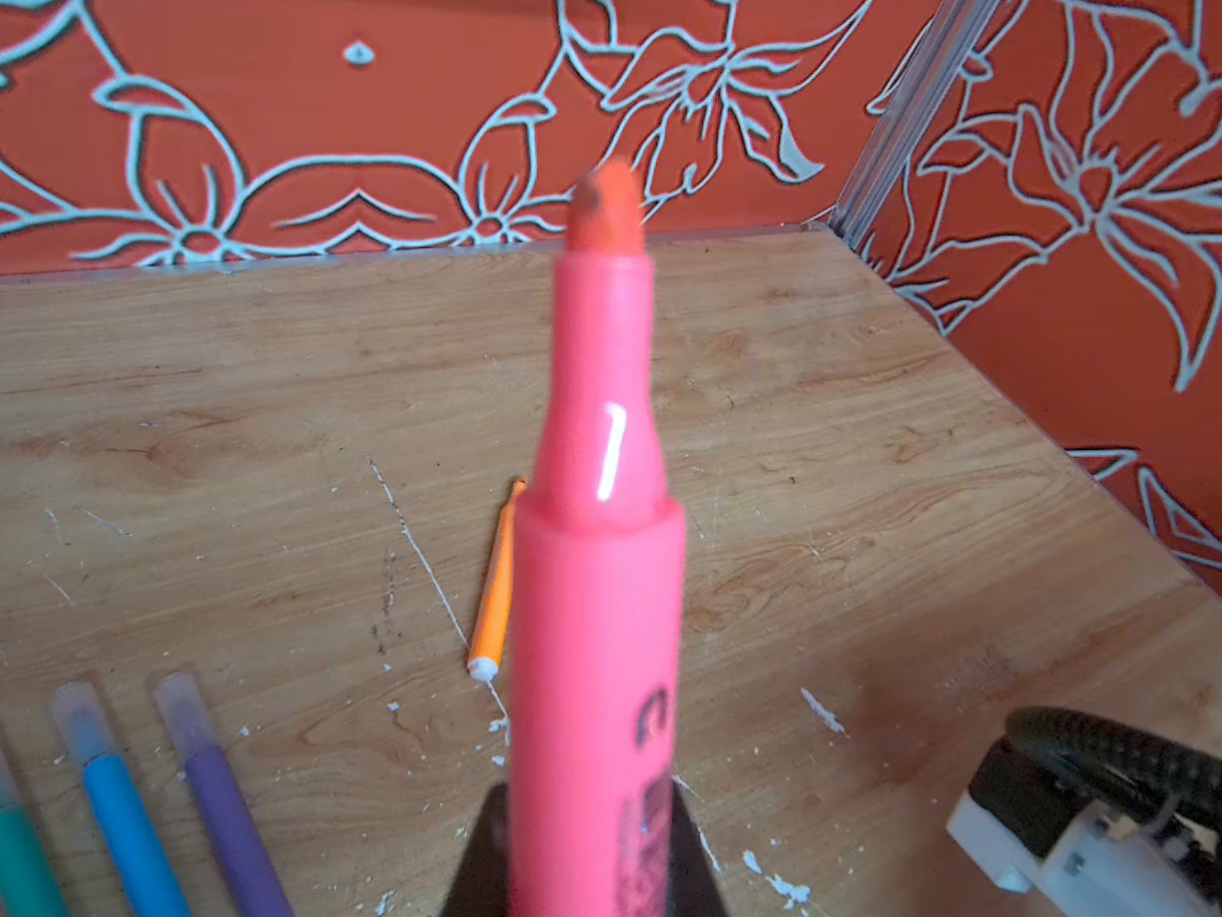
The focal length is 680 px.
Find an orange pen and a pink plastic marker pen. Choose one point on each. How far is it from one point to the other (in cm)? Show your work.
Orange pen: at (488, 641), depth ≈ 34.0 cm
Pink plastic marker pen: at (601, 524), depth ≈ 5.4 cm
Offset across the image ≈ 10.1 cm
Depth offset = 34.0 - 5.4 = 28.6 cm
Distance = √(offset across the image² + depth offset²) = √(10.1² + 28.6²) = 30.3 cm
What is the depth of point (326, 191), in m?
0.523
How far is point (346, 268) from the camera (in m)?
0.524
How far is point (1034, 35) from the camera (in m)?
0.627
